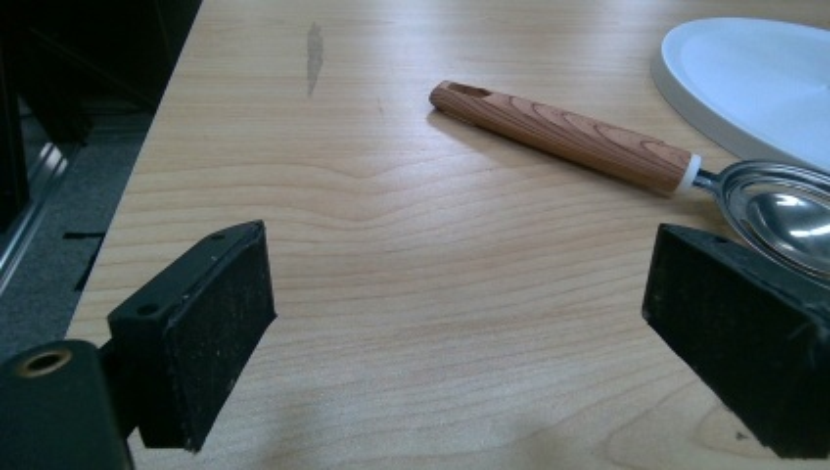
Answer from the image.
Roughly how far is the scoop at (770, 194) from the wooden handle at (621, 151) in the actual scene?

~6.2 centimeters

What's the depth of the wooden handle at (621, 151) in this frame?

Looks like 17.7 centimeters.

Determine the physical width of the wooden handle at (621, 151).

It measures about 1.9 centimeters.

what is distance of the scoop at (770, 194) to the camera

Its depth is about 17.3 centimeters.

